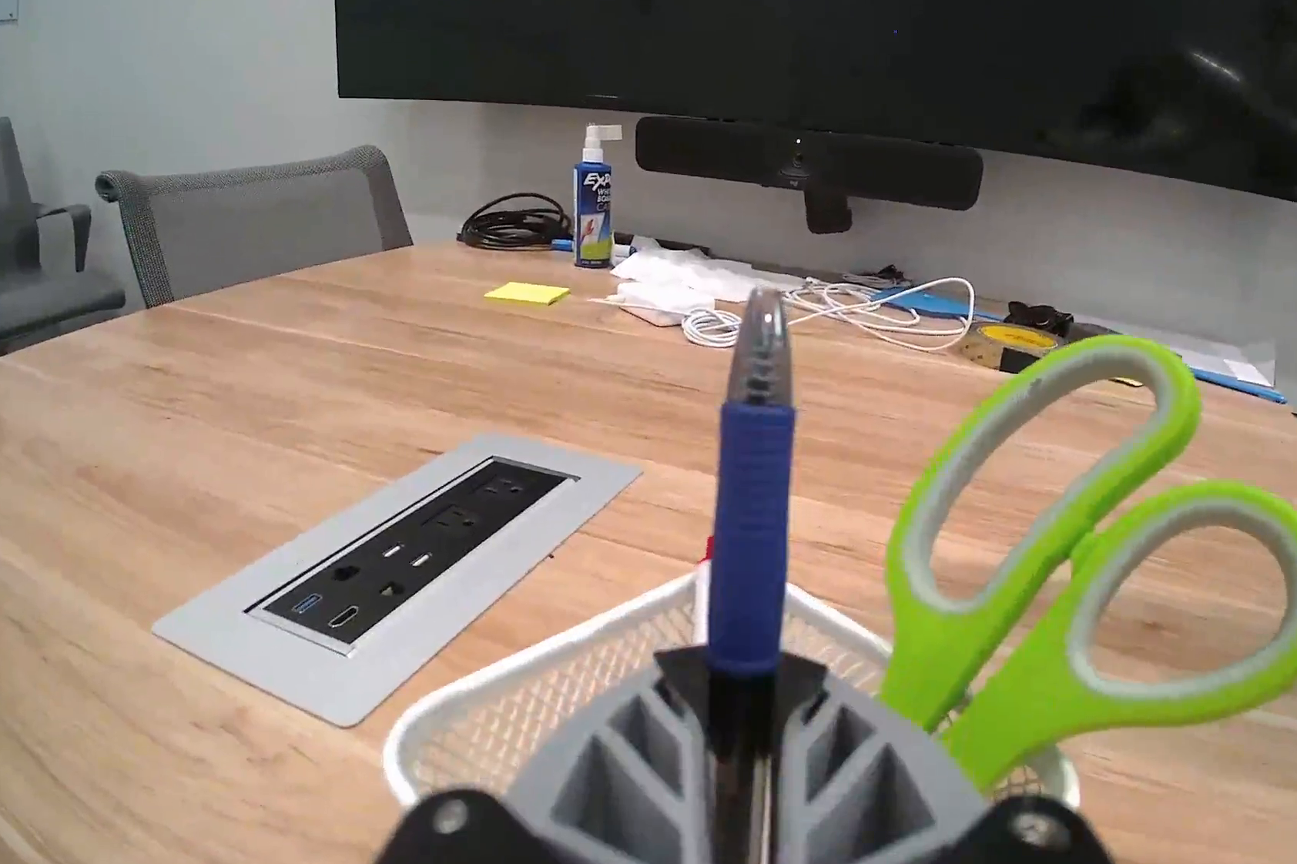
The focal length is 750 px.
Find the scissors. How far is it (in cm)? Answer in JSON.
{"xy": [1048, 693], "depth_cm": 12.9}
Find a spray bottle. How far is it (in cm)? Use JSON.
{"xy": [590, 179], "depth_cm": 98.6}
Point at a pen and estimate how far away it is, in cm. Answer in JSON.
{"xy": [754, 439], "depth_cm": 10.2}
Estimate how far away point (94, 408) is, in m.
0.482
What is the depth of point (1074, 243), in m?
1.009
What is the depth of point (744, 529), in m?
0.104
